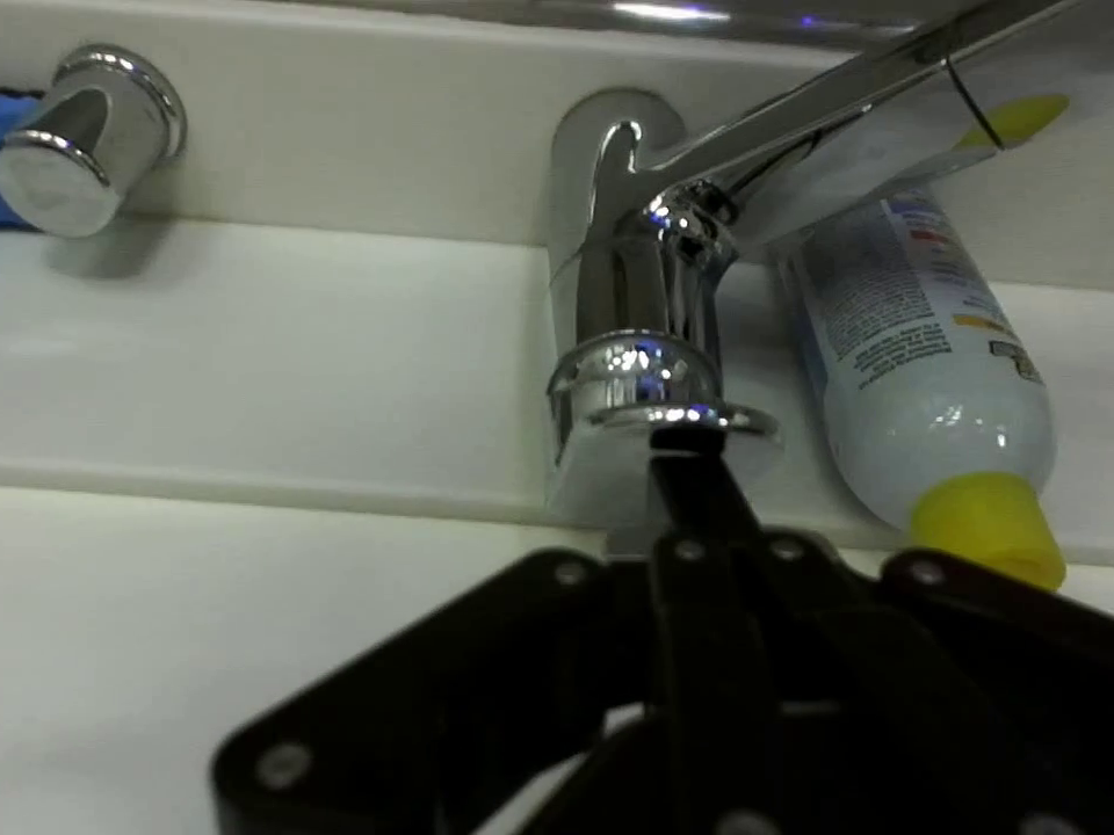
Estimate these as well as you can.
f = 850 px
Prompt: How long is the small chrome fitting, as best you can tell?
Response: 8.2 centimeters

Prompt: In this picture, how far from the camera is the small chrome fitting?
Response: 31.0 centimeters

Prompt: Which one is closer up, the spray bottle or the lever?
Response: the lever

